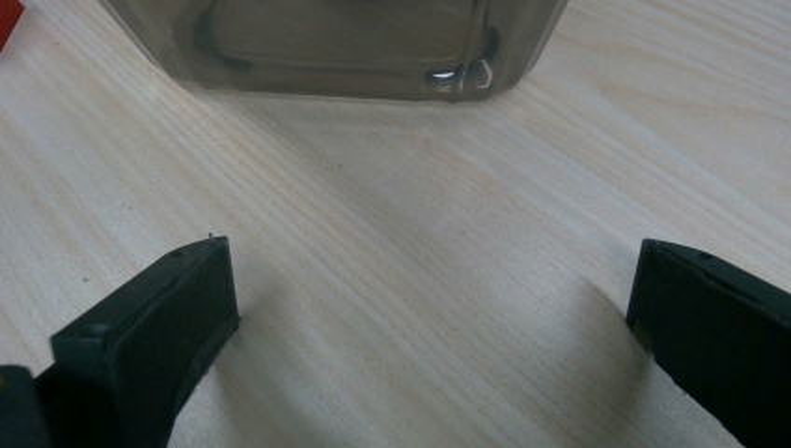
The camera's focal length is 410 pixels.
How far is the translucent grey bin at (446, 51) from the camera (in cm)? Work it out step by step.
Real size ≈ 13.7 cm
Opposite edges: (144, 50), (541, 50)
Apparent size = 541 − 144 = 397 px
Distance from the camera = focal length × real size / apparent size = 410 × 13.7 / 397 = 14.1 cm
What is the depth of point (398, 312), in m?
0.099
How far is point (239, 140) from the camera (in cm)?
12.3
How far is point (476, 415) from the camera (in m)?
0.089
